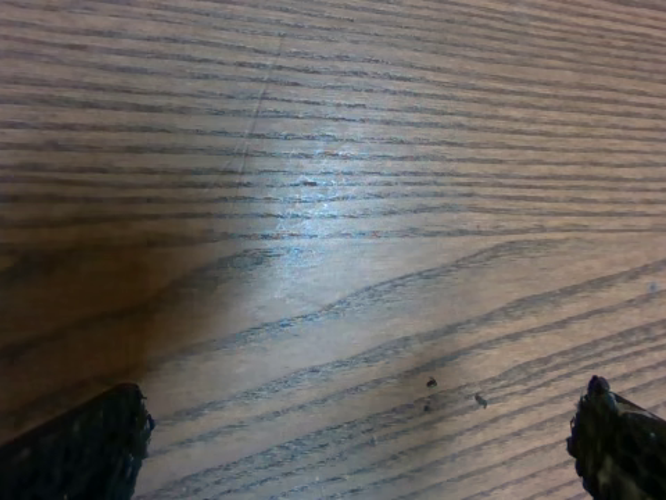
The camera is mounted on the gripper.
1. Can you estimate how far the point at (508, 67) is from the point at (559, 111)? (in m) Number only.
0.024
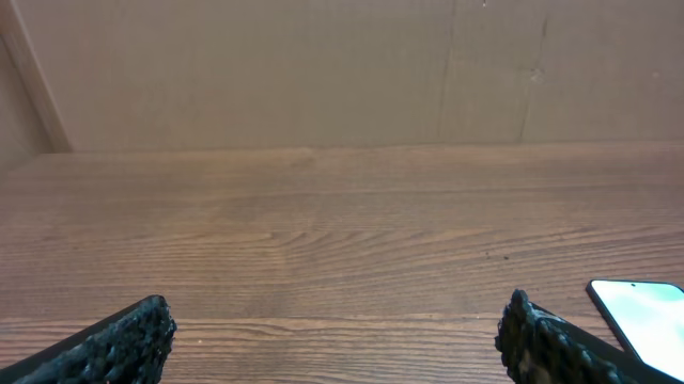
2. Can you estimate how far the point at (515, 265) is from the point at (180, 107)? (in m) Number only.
0.549
